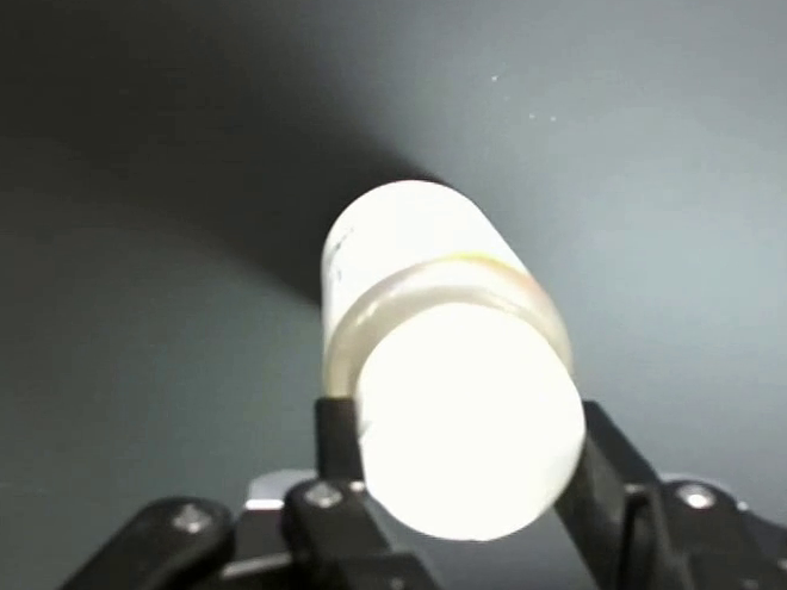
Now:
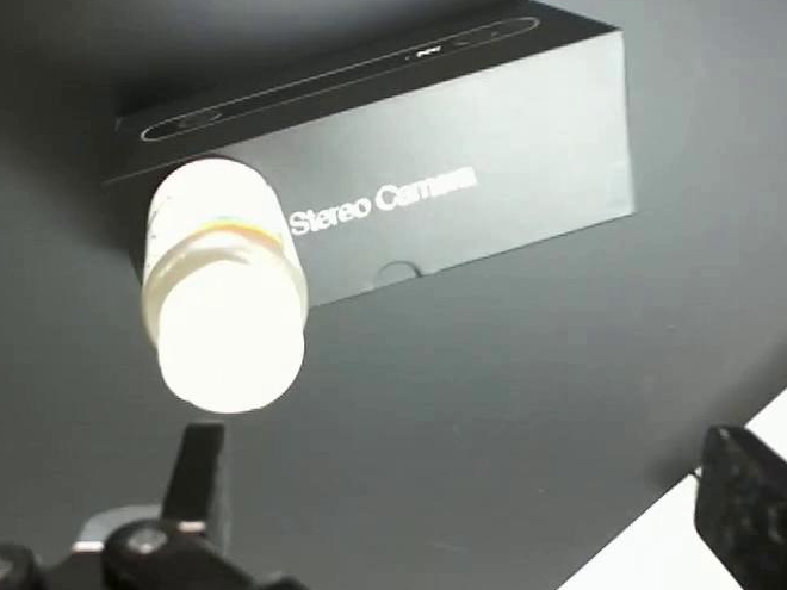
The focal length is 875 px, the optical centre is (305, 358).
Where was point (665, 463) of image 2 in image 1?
out of view
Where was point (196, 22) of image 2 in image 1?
[489, 574]
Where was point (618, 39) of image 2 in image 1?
out of view
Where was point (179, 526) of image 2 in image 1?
on the gripper
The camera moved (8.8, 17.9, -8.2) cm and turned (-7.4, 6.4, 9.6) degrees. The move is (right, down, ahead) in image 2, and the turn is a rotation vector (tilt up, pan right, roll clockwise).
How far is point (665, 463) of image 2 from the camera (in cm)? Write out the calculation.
Match in image 1: out of view, so can't triangulate
Estimated depth: about 56.9 cm
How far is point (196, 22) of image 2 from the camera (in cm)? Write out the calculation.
Match in image 1: (489, 574)
Lens distortion: small
Corrected for the turn = (489, 574) rotated by (7.4, -6.4, -9.6) degrees = (409, 431)
Parallax in y = 431 - 22 = 409 px
Pixels from centre = 431 - 358 = 73 px
Depth = (focal length * move down - pixels from centre * move ahead) / parallax = (875 * 17.9 - 73 * (-8.2)) / 409 = (15662.5 - (-598.6)) / 409 = 16261.1 / 409 = 39.8 cm
